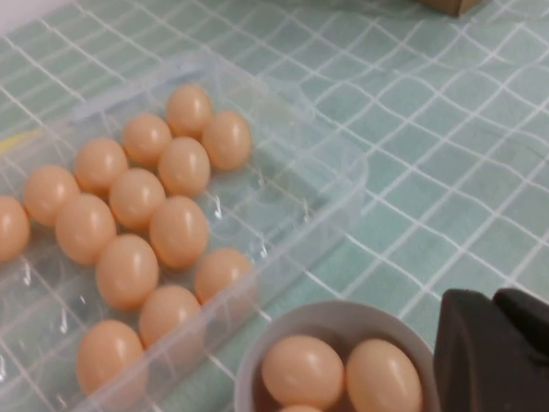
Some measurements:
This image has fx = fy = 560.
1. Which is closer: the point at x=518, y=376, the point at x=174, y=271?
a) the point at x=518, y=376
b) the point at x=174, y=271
a
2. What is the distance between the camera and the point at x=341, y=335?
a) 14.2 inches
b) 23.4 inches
a
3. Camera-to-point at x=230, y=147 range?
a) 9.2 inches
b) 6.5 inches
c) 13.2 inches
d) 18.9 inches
d
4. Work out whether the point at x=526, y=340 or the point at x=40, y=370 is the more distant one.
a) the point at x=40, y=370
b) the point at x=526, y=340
a
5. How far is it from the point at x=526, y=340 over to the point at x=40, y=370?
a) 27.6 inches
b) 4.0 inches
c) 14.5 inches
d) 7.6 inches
c
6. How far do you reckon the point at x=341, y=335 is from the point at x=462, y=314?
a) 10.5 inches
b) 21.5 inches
a
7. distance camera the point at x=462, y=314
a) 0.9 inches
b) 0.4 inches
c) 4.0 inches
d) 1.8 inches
c
